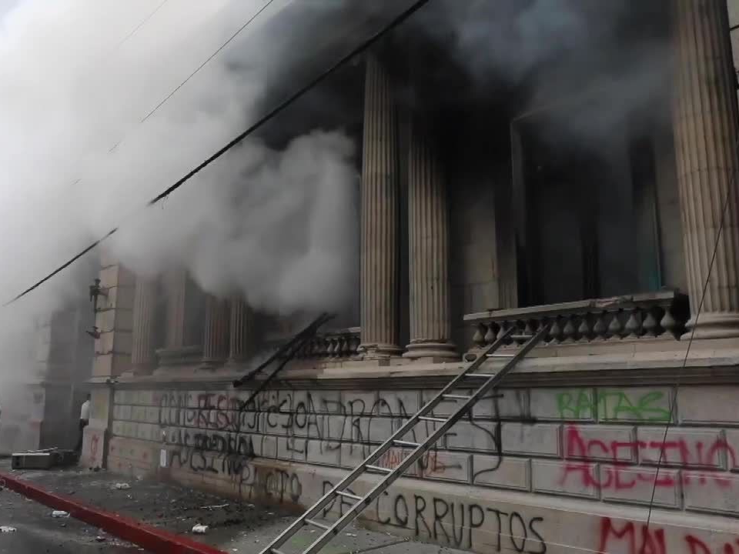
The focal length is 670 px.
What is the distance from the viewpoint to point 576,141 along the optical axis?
25.1 feet

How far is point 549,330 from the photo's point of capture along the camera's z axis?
6.46 m

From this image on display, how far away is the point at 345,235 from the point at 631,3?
4.98 m

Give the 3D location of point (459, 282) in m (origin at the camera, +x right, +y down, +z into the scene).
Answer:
(1.10, 0.07, 8.26)

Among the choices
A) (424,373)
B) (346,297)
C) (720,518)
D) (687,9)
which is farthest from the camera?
(346,297)

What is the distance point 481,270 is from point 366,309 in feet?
4.83

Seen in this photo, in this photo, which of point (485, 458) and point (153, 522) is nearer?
point (485, 458)

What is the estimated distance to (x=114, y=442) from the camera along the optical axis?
12.7 meters

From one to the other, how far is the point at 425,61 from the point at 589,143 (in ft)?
7.94

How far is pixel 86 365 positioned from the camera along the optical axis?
17822mm

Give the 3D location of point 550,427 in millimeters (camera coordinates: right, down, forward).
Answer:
(1546, 1285, 5789)

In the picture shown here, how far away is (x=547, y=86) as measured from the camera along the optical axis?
25.3 ft

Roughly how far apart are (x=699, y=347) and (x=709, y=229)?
0.97 m

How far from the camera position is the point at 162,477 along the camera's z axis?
10991 millimetres

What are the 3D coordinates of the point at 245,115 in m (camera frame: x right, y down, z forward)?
(-1.86, -2.42, 10.05)

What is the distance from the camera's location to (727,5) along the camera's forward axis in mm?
5359

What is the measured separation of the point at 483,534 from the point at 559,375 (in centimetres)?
158

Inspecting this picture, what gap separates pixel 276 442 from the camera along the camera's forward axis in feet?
28.5

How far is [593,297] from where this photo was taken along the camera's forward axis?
7303 millimetres

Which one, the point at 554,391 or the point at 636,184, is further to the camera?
the point at 636,184

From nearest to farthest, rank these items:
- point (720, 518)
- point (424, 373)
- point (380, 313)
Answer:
point (720, 518) < point (424, 373) < point (380, 313)

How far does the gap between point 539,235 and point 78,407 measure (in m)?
13.8

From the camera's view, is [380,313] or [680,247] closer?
[680,247]
